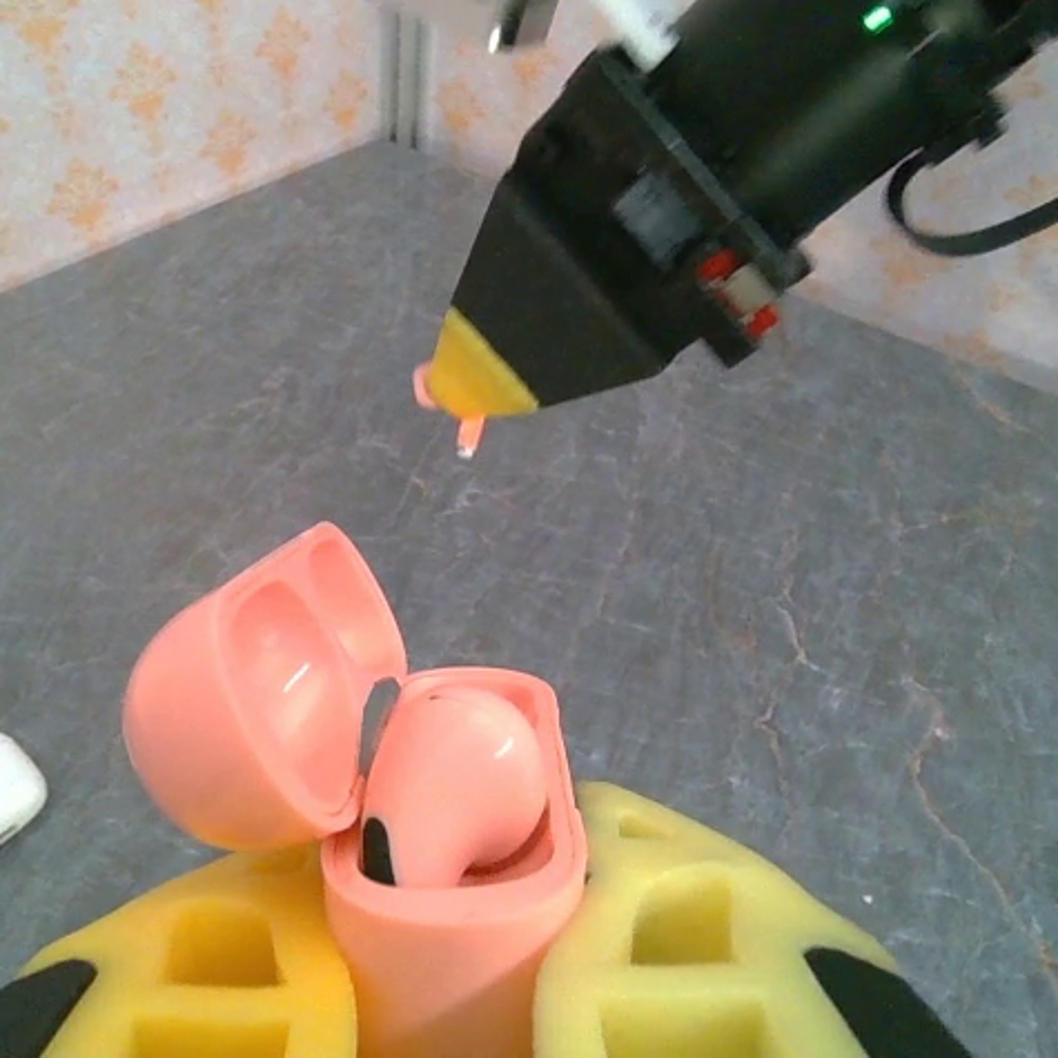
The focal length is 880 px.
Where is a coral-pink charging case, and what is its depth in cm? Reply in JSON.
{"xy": [243, 707], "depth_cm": 6.2}
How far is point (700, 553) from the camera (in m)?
0.466
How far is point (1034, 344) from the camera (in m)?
0.634
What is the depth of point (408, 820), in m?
0.068
